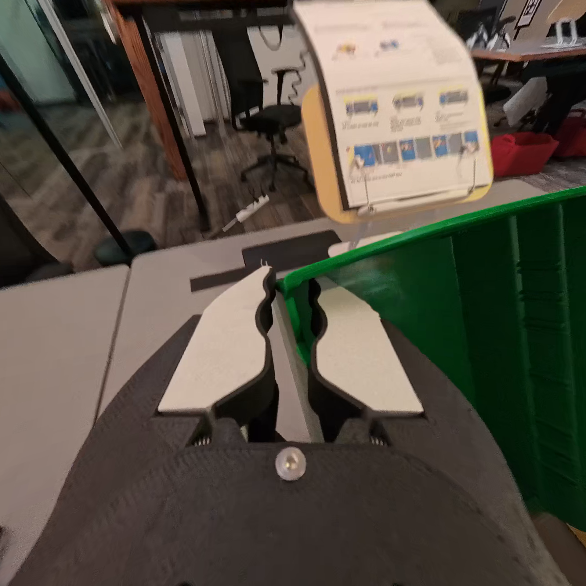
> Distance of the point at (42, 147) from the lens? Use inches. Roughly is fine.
133 in
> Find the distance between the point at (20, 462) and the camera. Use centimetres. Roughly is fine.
34 cm
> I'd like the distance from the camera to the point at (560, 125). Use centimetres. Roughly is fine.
248 cm
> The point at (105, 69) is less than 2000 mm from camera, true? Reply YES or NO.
NO
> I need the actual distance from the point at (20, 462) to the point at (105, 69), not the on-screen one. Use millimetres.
6012 mm
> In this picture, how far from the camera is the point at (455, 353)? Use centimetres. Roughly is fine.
22 cm
